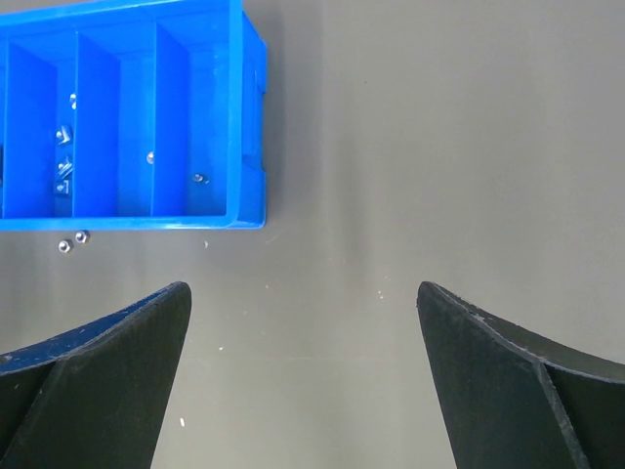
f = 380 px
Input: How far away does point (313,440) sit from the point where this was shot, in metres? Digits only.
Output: 0.363
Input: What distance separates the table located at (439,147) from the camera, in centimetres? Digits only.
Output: 34.9
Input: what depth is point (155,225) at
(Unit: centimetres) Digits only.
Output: 30.8
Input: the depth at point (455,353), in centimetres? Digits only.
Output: 11.0
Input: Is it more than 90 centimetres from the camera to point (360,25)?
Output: No.
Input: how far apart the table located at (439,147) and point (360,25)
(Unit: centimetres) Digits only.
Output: 14.2
